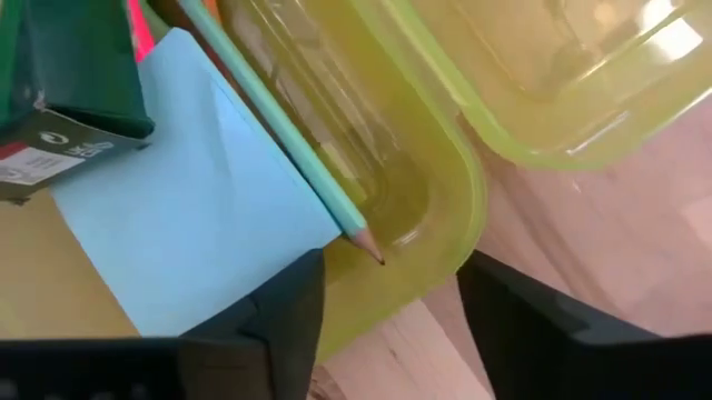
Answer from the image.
* **nearest to cam (the spot at pixel (305, 365)|the spot at pixel (639, 191)):** the spot at pixel (305, 365)
* **lens-to-spot at pixel (537, 167) distance:** 12.3 centimetres
* **measured depth of the spot at pixel (348, 32):** 12.4 centimetres
* **closest to lens, the spot at pixel (536, 186) or the spot at pixel (554, 345):** the spot at pixel (554, 345)
* **depth reading for the spot at pixel (553, 125):** 12.2 centimetres
